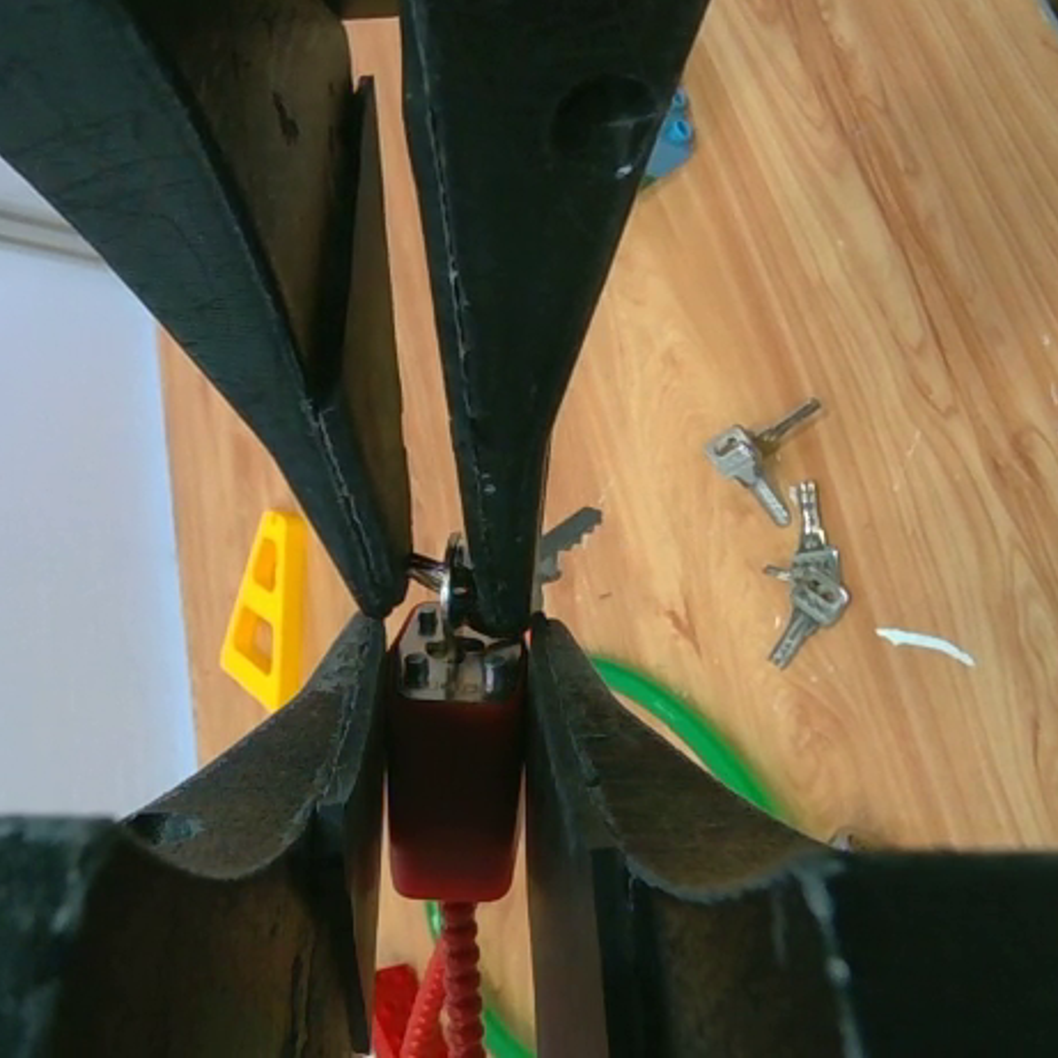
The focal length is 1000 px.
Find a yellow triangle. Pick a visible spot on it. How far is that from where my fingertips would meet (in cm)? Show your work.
Where the fingertips would meet: pixel (463, 633), depth ≈ 14.9 cm
Yellow triangle: pixel (269, 611), depth ≈ 65.7 cm
Forward = object depth − fingertip depth = 65.7 − 14.9 = 50.8 cm
Right of the fingertips ≈ -13.3 cm
Down from the fingertips ≈ 4.5 cm
Total distance = √(forward² + right² + down²) = √(50.8² + (-13.3)² + 4.5²) = 52.7 cm
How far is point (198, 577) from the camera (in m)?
0.800
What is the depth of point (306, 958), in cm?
6.9
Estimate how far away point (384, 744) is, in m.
0.125
